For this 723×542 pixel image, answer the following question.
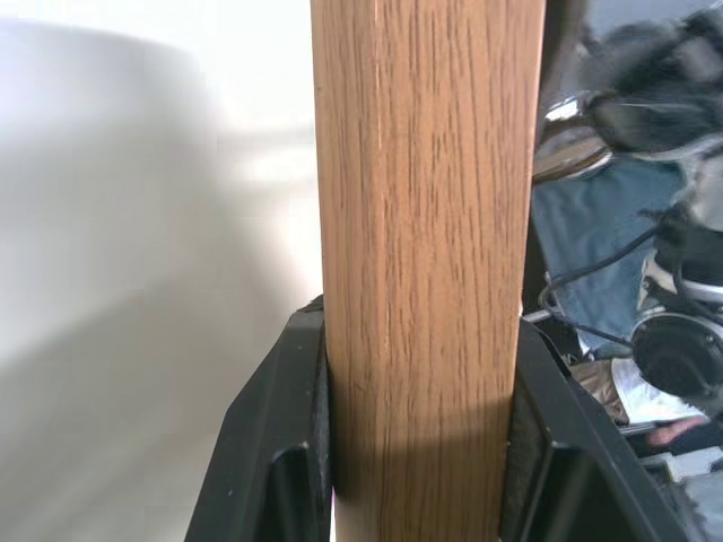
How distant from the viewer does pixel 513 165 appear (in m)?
0.060

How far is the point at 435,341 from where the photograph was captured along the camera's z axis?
0.061 meters

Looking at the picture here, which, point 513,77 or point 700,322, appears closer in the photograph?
point 513,77

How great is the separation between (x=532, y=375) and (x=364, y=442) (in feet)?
0.088

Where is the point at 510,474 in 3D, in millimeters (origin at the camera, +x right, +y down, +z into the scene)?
(22, 30, 66)

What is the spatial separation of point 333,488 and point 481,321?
0.121 ft

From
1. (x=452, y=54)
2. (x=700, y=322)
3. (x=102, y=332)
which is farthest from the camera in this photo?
(x=700, y=322)

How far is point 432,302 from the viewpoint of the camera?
0.061 m

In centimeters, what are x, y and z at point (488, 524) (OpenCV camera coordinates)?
(2.0, 4.0, 6.9)

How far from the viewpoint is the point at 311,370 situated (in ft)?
0.214

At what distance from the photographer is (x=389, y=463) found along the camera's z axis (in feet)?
0.213

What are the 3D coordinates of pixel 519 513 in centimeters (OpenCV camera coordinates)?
(2.2, 3.4, 6.3)

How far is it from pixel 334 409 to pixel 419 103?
0.151 ft

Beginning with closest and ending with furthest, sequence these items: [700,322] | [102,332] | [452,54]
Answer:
[452,54] → [102,332] → [700,322]

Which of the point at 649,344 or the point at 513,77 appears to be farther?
the point at 649,344

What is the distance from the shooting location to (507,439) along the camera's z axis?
2.62 inches

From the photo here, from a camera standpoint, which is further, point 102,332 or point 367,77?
point 102,332

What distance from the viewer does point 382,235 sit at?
0.059 meters

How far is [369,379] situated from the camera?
62 mm

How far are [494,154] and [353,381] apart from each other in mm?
37

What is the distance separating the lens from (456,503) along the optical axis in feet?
0.222

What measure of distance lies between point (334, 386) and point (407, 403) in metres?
0.012

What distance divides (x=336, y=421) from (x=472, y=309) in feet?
0.090
